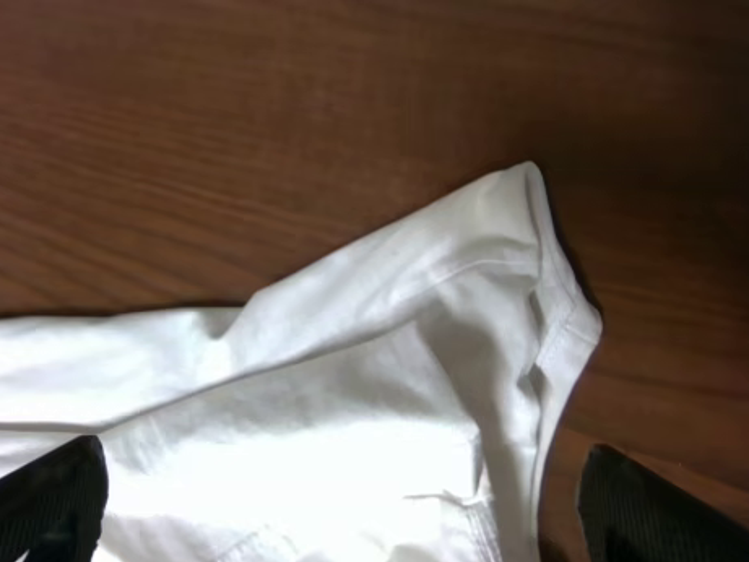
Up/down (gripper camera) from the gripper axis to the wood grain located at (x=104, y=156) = up
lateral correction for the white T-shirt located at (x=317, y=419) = left
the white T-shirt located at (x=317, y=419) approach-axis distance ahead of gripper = 5.1 inches
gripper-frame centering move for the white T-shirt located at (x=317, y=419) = left 0.5 inches; down 3.5 inches
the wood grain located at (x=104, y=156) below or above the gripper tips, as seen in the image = above
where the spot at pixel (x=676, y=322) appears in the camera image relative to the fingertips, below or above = above
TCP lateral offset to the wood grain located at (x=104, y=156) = left 5.2 inches
